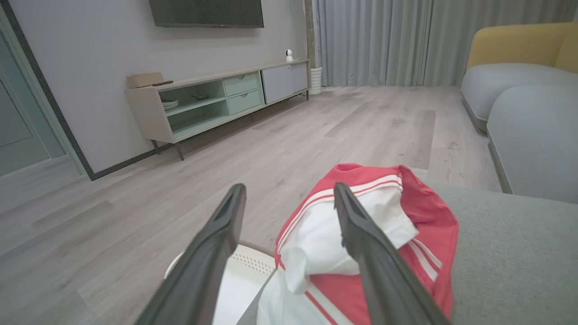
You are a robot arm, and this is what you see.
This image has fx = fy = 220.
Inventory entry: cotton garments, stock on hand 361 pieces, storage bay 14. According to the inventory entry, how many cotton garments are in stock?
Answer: There are 361 pieces in stock.
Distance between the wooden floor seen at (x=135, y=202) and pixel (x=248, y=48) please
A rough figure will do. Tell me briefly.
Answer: Around 1.9 meters, point to point.
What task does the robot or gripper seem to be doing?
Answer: Picking up a piece of clothing
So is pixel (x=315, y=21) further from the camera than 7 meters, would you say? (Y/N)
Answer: N
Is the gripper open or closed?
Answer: The gripper is open.
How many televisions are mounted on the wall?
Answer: There is one television on the wall.
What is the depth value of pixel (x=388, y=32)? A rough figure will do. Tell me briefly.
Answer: Around 3.0 meters.
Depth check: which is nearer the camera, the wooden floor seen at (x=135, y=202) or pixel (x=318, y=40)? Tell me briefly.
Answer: Going with the wooden floor seen at (x=135, y=202).
